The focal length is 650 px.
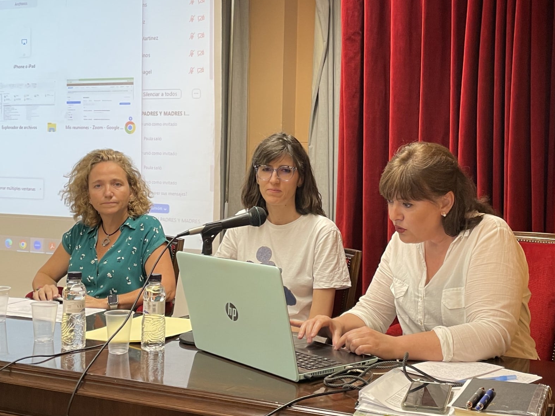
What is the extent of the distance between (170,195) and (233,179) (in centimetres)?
46

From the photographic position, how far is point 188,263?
1421 mm

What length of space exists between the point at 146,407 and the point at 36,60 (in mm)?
2719

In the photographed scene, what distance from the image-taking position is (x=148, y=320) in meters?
1.49

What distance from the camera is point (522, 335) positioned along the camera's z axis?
1.67 meters

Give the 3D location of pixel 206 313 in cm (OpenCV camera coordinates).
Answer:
(-16, 23, 143)

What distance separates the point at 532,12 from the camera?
7.45ft

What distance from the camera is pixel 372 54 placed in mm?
2624

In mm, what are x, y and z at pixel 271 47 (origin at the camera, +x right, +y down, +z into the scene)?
(-30, -871, 3532)

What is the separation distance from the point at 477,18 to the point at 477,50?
114 millimetres

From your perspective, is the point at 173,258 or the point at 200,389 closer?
the point at 200,389

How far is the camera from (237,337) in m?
1.36

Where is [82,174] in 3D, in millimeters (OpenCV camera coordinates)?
(-743, -128, 2518)

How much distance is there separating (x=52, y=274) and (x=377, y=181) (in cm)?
131

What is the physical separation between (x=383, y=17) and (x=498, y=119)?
0.65 meters

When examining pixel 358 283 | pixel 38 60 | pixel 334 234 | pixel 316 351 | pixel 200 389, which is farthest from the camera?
pixel 38 60

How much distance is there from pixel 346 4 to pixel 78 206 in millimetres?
1353

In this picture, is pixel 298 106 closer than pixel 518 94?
No

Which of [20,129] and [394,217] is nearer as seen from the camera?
[394,217]

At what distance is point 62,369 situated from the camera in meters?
1.33

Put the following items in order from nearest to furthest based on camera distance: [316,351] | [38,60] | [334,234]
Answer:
1. [316,351]
2. [334,234]
3. [38,60]

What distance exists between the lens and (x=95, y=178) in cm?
244

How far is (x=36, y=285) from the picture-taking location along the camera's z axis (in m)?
2.43
